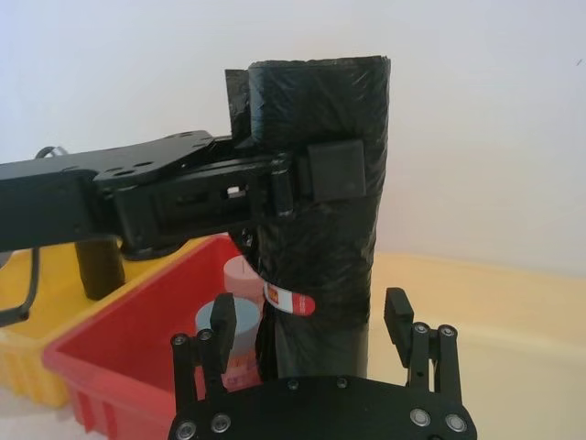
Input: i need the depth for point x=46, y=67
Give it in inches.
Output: 22.8 inches.
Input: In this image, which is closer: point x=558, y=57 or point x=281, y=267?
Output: Point x=281, y=267.
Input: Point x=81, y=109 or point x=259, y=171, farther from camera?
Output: Point x=81, y=109.
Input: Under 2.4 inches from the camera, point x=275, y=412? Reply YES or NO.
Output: NO.
